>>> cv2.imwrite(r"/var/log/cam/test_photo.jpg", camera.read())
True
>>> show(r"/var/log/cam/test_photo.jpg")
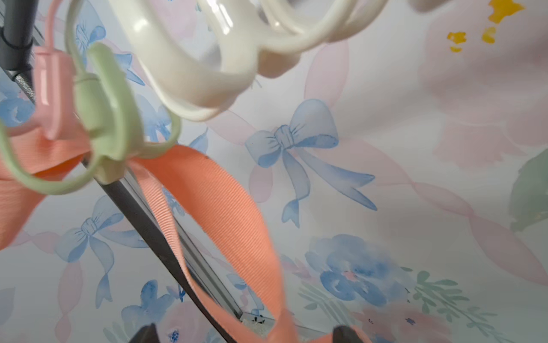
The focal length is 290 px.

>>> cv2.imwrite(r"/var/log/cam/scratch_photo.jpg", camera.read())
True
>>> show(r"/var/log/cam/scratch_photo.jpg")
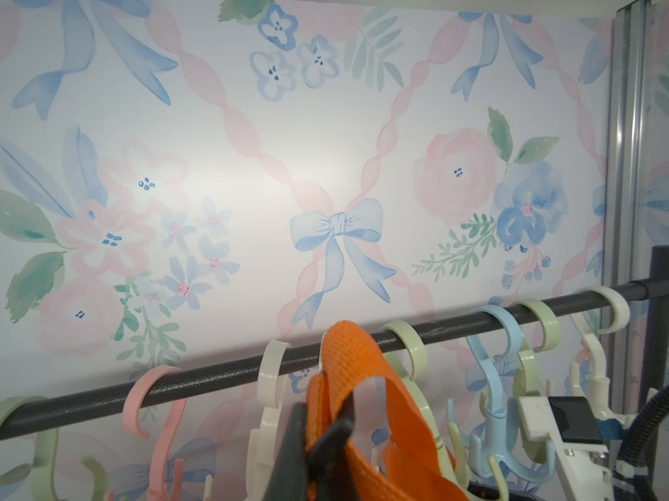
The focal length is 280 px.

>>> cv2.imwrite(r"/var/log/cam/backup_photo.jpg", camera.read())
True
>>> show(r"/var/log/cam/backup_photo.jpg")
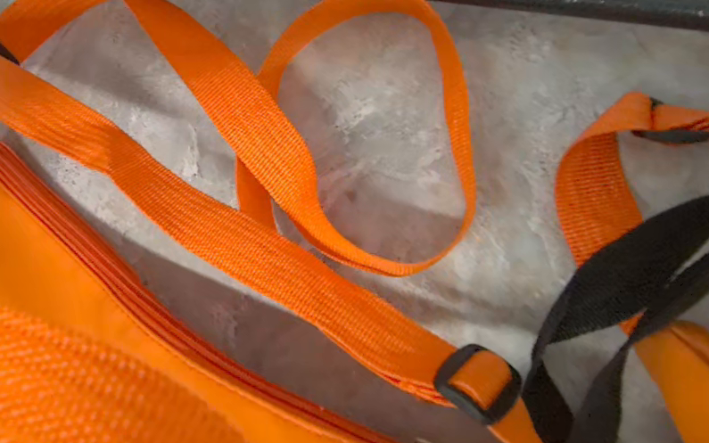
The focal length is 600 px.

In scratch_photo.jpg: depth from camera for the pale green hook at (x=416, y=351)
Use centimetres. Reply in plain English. Measured from the camera, the pale green hook at (x=416, y=351) is 21.1cm away.
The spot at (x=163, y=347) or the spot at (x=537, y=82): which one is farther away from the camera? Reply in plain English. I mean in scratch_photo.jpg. Comparing how far the spot at (x=163, y=347) and the spot at (x=537, y=82) are from the camera, the farther is the spot at (x=537, y=82).
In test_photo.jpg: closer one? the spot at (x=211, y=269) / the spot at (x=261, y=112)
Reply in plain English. Looking at the spot at (x=211, y=269) and the spot at (x=261, y=112), what sits nearer the lens is the spot at (x=261, y=112).
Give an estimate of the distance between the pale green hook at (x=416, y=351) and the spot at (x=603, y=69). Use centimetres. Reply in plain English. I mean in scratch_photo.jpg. Taking depth into account, the pale green hook at (x=416, y=351) and the spot at (x=603, y=69) are 63.7cm apart.
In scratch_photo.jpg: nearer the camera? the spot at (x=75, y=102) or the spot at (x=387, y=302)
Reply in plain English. Between the spot at (x=75, y=102) and the spot at (x=387, y=302), the one that comes first in depth is the spot at (x=75, y=102).
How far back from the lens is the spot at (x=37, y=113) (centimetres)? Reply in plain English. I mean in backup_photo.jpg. The picture puts the spot at (x=37, y=113) at a depth of 25.0cm.
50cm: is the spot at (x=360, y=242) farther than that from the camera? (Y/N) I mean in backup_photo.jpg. N
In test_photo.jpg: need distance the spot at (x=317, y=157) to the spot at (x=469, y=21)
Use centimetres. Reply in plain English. The straight-line distance between the spot at (x=317, y=157) and the spot at (x=469, y=21) is 19.1cm.
